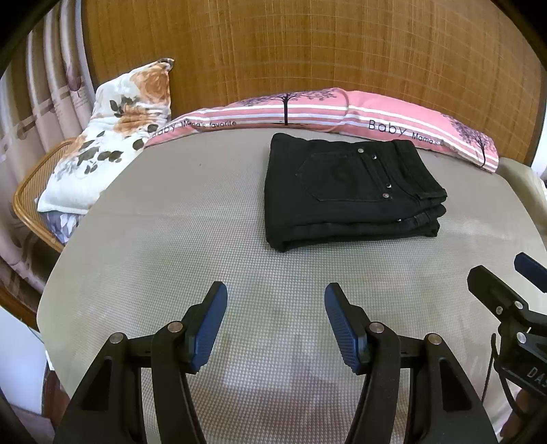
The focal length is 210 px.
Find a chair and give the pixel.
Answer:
(26, 202)

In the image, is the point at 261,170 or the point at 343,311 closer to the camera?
the point at 343,311

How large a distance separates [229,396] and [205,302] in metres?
0.128

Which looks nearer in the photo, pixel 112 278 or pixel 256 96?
pixel 112 278

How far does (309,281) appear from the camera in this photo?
0.220m

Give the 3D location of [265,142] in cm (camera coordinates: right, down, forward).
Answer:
(-1.9, -18.8, 42.0)

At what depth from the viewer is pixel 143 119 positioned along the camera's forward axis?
0.526 meters

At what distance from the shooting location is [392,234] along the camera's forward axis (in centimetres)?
23.8

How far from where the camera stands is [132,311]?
197 mm

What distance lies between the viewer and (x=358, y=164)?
302mm

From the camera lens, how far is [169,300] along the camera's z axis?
0.210 meters

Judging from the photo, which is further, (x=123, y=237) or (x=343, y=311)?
(x=123, y=237)

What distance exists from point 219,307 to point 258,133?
0.438 m

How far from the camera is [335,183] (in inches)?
11.27

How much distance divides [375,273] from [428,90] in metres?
0.616

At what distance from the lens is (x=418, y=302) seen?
0.189 m

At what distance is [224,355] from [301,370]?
0.074 metres

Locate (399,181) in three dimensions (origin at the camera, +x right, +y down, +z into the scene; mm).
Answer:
(188, -74, 270)
